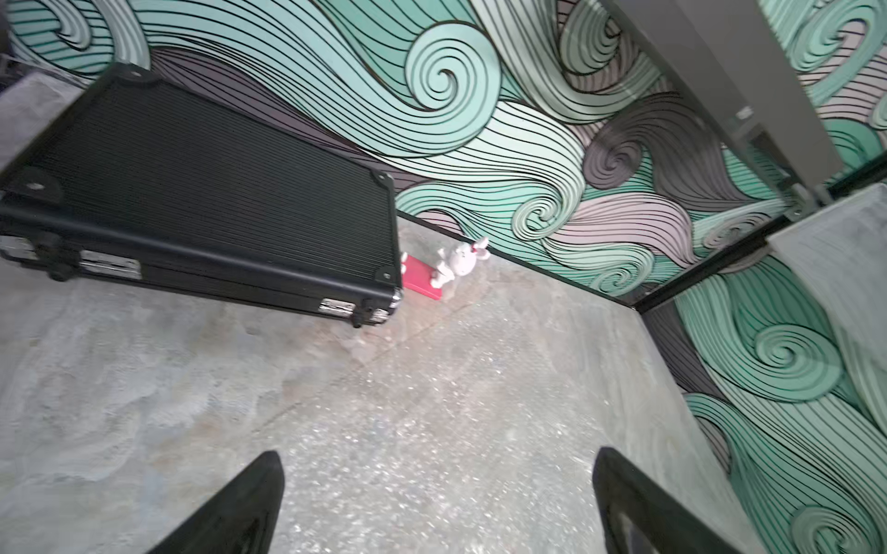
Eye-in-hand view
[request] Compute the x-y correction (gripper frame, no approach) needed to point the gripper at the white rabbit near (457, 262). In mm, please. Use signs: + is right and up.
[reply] +25, -72
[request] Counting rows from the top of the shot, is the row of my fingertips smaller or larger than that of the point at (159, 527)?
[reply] smaller
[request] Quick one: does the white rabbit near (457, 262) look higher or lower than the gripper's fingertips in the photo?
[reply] higher
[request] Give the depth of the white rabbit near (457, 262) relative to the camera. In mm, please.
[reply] 401
